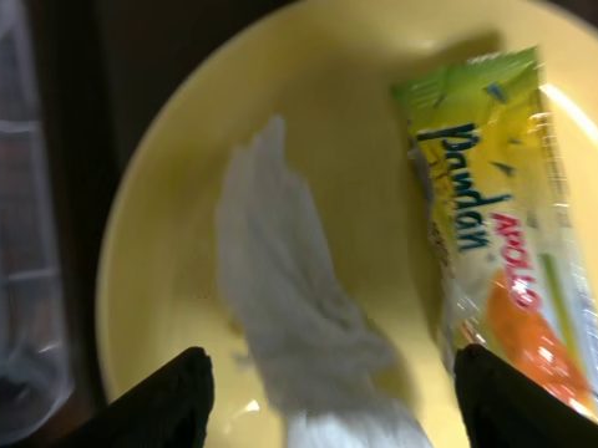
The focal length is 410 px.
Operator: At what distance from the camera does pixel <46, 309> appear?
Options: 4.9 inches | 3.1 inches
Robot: 4.9 inches
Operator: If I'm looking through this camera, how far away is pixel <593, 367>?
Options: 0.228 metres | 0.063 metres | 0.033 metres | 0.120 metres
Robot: 0.120 metres
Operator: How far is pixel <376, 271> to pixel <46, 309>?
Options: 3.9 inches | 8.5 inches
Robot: 3.9 inches
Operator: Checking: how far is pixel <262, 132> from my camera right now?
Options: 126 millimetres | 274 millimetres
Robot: 126 millimetres
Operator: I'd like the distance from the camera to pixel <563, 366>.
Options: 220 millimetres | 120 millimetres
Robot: 120 millimetres
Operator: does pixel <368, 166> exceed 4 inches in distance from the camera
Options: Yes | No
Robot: Yes
